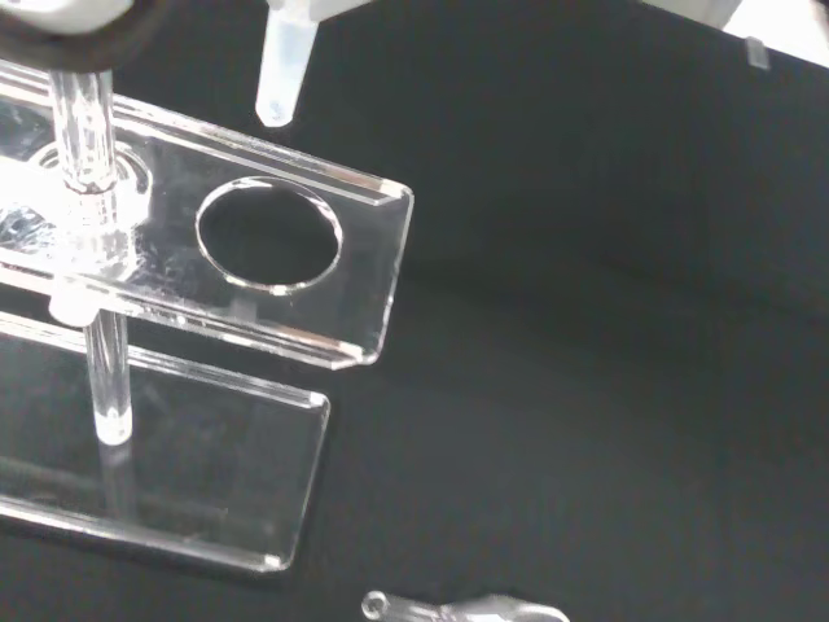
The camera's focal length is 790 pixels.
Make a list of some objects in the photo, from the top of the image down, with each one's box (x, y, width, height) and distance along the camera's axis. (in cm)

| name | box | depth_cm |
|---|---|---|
| clear acrylic rack | [0, 62, 413, 509] | 38.7 |
| glass test tube | [49, 71, 83, 375] | 21.3 |

